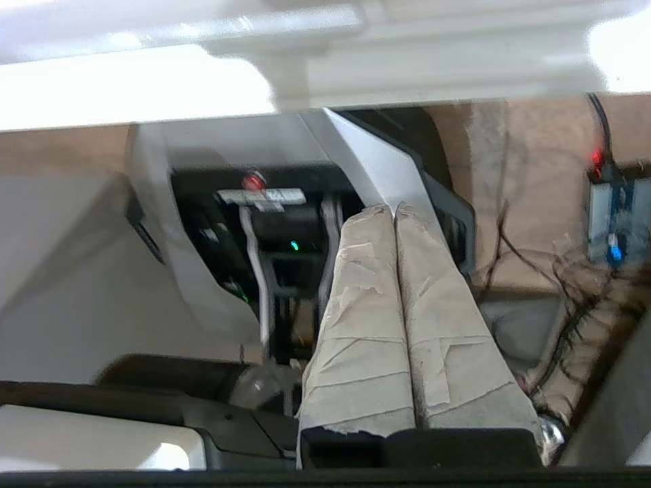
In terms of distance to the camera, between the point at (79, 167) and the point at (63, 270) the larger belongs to the point at (79, 167).
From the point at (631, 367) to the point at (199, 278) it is ninety centimetres.
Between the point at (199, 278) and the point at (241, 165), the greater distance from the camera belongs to the point at (199, 278).
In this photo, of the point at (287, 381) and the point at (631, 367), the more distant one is the point at (631, 367).
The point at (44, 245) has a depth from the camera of ninety centimetres.
